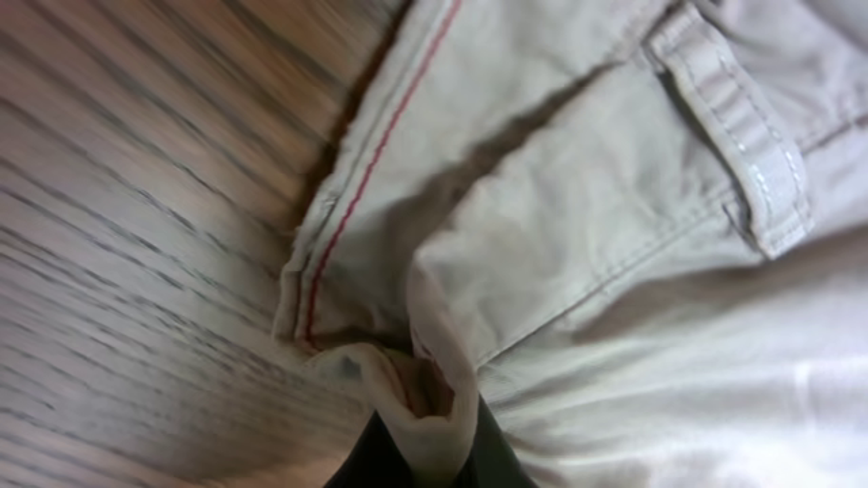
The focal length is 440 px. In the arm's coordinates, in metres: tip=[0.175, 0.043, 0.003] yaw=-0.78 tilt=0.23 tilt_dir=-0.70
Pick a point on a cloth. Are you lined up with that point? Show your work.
Cloth: pixel (583, 232)
Where the gripper would land: (426, 383)
Gap right in the picture ~ 0.040 m
Gap up in the picture ~ 0.030 m
Picture right, in the arm's axes = (cos(yaw), sin(yaw)) = (cos(-0.78), sin(-0.78)) = (0.711, -0.703)
Picture up, in the arm's axes = (-sin(yaw), cos(yaw)) = (0.703, 0.711)
Move = gap right * picture right + gap up * picture up = 0.040 * (0.711, -0.703) + 0.030 * (0.703, 0.711) = (0.050, -0.007) m
New position = tip + move = (0.175, 0.043) + (0.050, -0.007) = (0.225, 0.036) m
Length of the move = sqrt(0.050**2 + (-0.007)**2) = 0.050 m
Lined up (within 0.02 m)? 0.050 >= 0.02, so no
